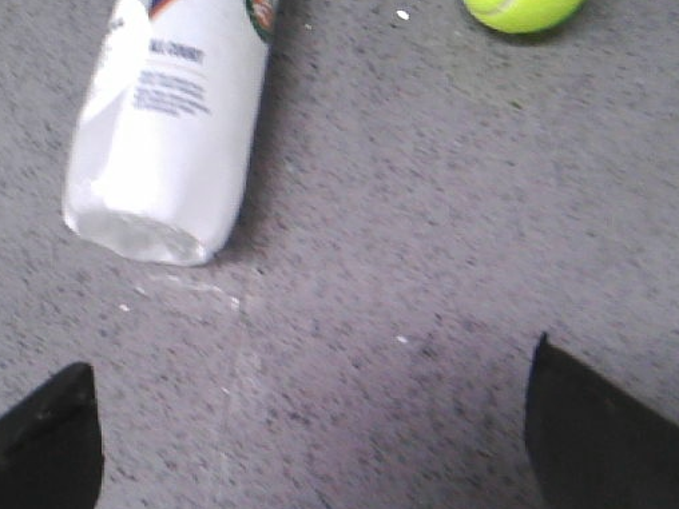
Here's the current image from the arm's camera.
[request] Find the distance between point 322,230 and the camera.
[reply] I'd estimate 31.2cm.
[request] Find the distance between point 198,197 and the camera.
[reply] I'd estimate 26.5cm.
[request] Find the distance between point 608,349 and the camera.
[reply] I'd estimate 28.7cm.
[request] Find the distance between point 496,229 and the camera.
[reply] I'd estimate 30.9cm.
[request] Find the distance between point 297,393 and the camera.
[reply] I'd estimate 28.4cm.
